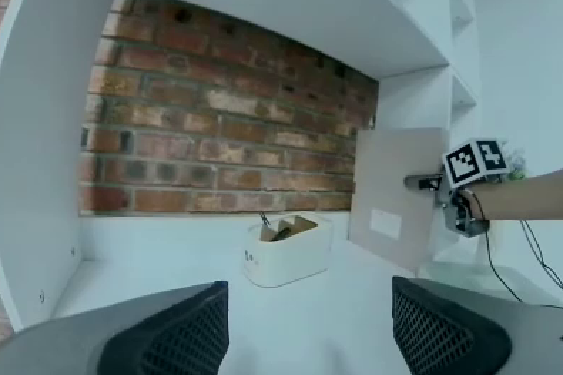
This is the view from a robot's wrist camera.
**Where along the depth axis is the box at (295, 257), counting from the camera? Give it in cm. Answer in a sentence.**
The box at (295, 257) has a depth from the camera of 36.3 centimetres.

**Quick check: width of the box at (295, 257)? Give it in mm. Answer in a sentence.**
To fit around the box at (295, 257), the fingers should spread 167 millimetres.

